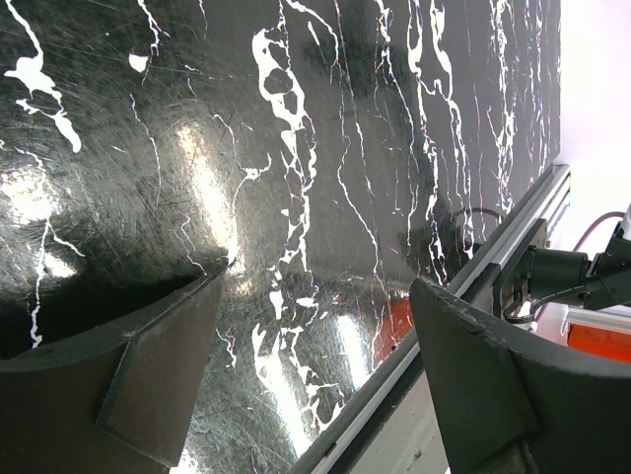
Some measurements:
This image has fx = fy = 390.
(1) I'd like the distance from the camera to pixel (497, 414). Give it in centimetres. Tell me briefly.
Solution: The z-distance from the camera to pixel (497, 414) is 8.0 cm.
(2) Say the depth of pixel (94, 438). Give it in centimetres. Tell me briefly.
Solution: From the viewpoint of this photo, pixel (94, 438) is 7.0 cm away.
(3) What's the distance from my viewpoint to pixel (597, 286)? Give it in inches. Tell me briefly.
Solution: From the lens, pixel (597, 286) is about 15.4 in away.
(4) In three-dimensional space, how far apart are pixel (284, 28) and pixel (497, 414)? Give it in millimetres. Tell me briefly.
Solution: From pixel (284, 28) to pixel (497, 414) it is 168 mm.
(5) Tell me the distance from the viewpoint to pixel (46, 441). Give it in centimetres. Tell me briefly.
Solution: The camera sees pixel (46, 441) at a depth of 6.1 cm.
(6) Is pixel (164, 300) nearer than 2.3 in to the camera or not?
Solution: no
